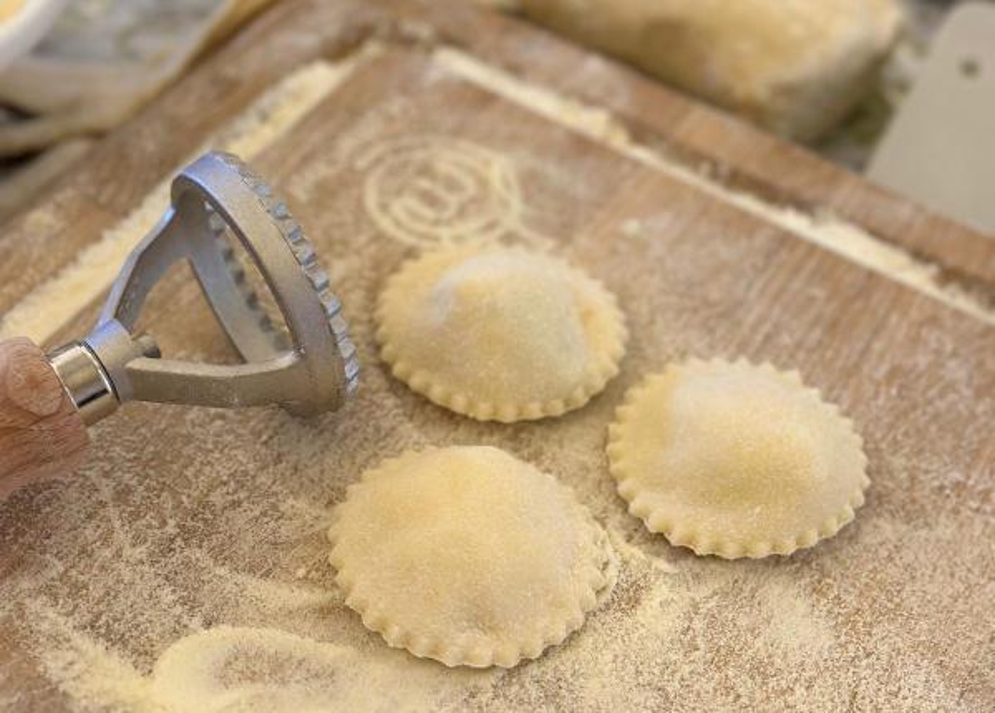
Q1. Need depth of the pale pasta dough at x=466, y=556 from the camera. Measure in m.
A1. about 0.414 m

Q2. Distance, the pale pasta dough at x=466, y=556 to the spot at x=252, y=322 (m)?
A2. about 0.089 m

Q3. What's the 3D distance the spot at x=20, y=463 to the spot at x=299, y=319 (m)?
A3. about 0.069 m

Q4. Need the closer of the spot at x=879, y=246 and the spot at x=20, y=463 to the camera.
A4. the spot at x=20, y=463

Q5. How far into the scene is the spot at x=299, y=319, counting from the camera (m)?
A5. about 0.411 m

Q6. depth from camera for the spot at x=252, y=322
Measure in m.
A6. about 0.461 m

